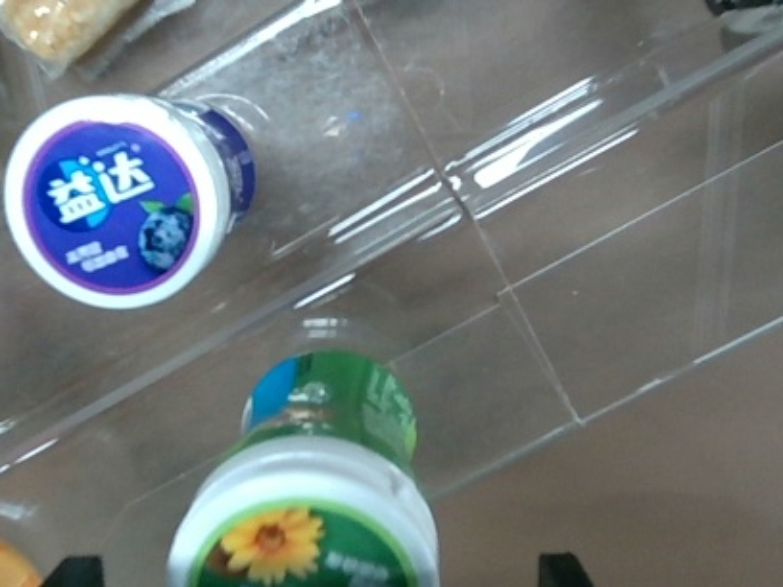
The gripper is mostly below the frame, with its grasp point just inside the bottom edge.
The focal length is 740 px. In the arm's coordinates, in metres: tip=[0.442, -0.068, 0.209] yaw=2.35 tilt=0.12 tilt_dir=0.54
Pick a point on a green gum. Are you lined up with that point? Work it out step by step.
Green gum: at (308, 563)
Where the gripper would land: (328, 561)
Offset right in the image ≈ -0.002 m
Offset up in the image ≈ 0.006 m
Image right, in the arm's axes = (cos(yaw), sin(yaw)) = (cos(2.35), sin(2.35)) = (-0.703, 0.711)
Image up, in the arm's axes = (-sin(yaw), cos(yaw)) = (-0.711, -0.703)
Move = offset right × image right + offset up × image up = -0.002 × (-0.703, 0.711) + 0.006 × (-0.711, -0.703) = (-0.003, -0.006) m
Goal = tip + move = (0.442, -0.068) + (-0.003, -0.006) = (0.439, -0.074) m
Distance to move = √((-0.003)² + (-0.006)²) = 0.007 m
Lined up (within 0.02 m)? 0.007 < 0.02, so yes
